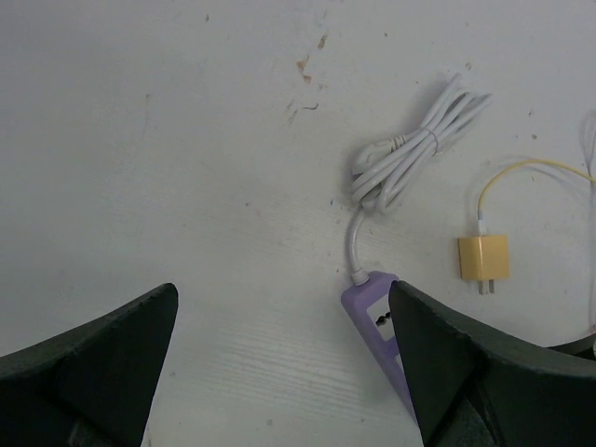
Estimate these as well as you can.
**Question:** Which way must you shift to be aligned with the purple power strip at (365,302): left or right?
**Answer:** right

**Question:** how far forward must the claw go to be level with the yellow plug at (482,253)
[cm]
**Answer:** 12.6 centimeters

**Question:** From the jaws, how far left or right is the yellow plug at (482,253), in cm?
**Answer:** 17.7 centimeters to the right

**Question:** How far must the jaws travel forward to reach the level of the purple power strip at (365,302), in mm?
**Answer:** 75 millimeters

